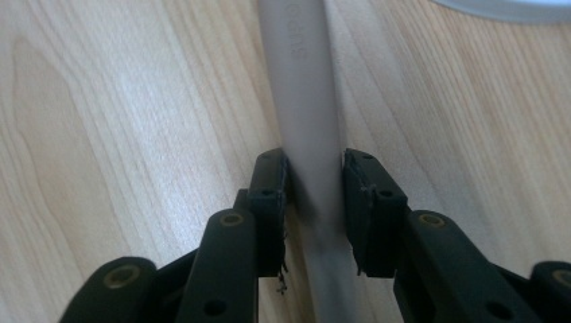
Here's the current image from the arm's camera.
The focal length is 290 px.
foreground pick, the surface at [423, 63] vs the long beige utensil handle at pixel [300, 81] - the long beige utensil handle at pixel [300, 81]
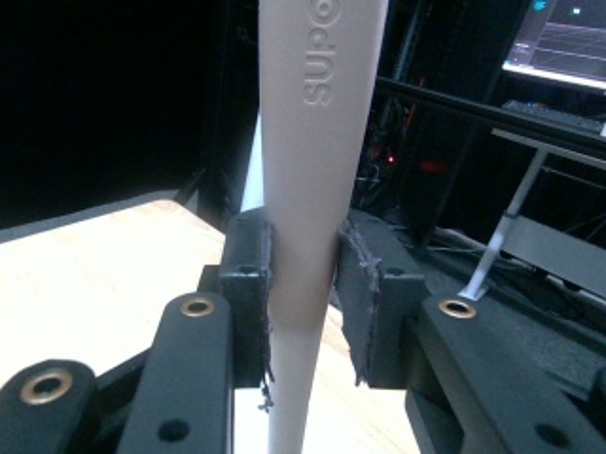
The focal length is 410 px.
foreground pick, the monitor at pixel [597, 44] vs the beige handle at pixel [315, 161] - the beige handle
